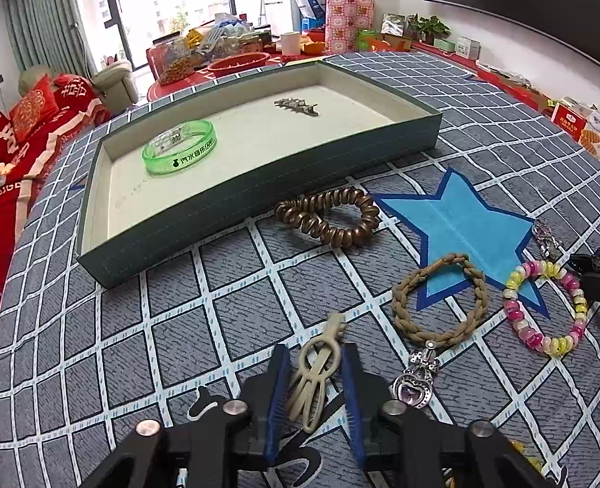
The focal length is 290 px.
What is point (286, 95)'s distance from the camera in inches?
12.83

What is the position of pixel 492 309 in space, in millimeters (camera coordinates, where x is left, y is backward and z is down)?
(-105, -130, 33)

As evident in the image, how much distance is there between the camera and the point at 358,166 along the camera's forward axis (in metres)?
0.205

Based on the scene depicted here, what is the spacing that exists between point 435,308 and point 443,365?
31mm

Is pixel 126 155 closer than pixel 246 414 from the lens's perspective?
No

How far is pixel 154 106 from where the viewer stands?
40.2cm

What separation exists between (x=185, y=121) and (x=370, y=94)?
212 mm

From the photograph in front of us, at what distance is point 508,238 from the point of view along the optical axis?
0.525 feet

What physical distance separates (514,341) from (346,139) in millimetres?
159

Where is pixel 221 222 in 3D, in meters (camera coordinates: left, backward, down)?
(0.049, -0.178, -0.014)

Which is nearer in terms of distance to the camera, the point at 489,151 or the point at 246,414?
the point at 246,414

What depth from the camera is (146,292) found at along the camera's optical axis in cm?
15.8

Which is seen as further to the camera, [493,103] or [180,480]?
[493,103]

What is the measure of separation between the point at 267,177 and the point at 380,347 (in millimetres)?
116

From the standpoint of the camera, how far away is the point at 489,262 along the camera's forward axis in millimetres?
150

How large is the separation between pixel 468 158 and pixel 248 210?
19.6 cm

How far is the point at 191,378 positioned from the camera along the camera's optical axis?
123mm

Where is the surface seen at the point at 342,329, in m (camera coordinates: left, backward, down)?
(-0.020, -0.131, 0.040)

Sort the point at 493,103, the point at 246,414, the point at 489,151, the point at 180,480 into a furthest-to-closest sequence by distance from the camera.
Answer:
the point at 493,103 > the point at 489,151 > the point at 180,480 > the point at 246,414

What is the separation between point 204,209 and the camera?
0.165 metres

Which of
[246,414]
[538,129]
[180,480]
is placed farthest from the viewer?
[538,129]

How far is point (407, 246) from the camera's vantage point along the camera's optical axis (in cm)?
16.3

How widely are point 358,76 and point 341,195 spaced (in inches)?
7.87
